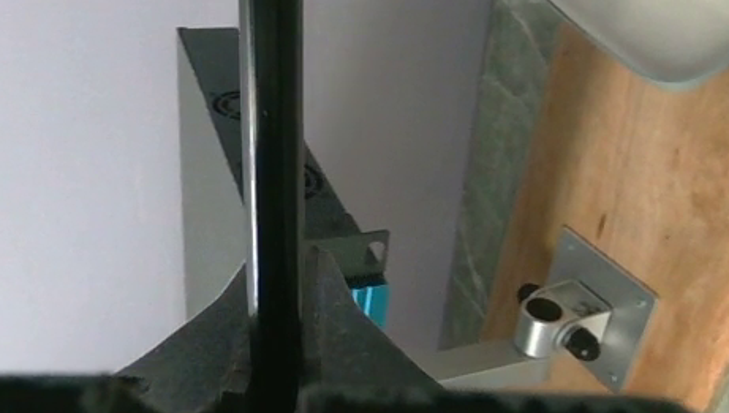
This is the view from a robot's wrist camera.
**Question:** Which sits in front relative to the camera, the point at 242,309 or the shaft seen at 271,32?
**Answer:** the shaft seen at 271,32

